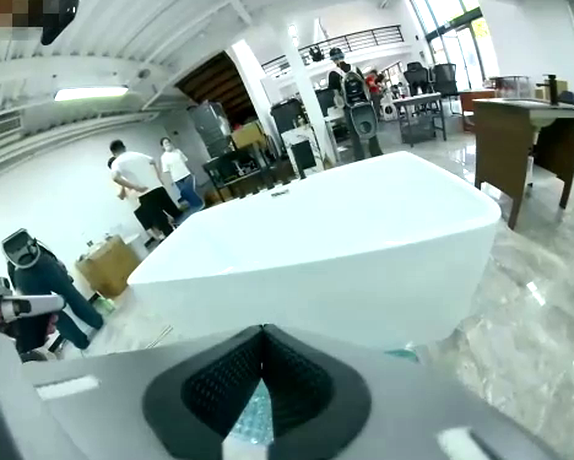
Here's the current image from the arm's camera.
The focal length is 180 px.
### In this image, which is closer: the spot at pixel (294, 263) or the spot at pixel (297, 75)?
The spot at pixel (294, 263)

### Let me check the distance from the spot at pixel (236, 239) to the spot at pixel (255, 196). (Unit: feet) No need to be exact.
Approximately 1 foot

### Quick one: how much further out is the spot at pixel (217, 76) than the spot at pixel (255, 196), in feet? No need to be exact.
Approximately 7 feet

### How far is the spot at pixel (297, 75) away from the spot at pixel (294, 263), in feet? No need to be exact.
Approximately 11 feet

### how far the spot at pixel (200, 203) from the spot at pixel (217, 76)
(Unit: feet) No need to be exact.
Approximately 10 feet

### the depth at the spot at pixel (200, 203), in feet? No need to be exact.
Approximately 7 feet

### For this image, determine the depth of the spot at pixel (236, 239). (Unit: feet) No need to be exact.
Approximately 4 feet

